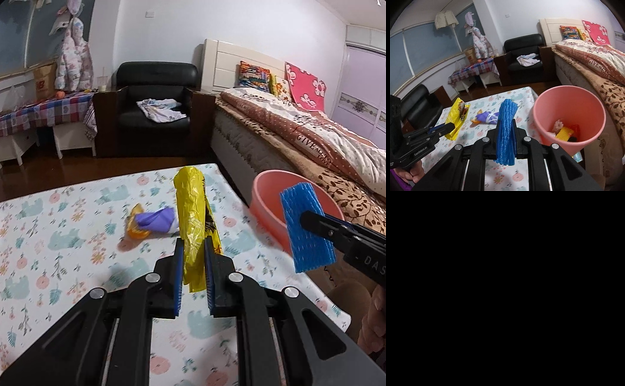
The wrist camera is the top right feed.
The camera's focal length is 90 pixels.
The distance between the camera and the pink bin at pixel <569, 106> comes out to 0.29 m.
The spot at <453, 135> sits 0.15 m from the camera.
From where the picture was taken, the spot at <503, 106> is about 0.12 m away.
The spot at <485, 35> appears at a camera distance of 1.62 m.
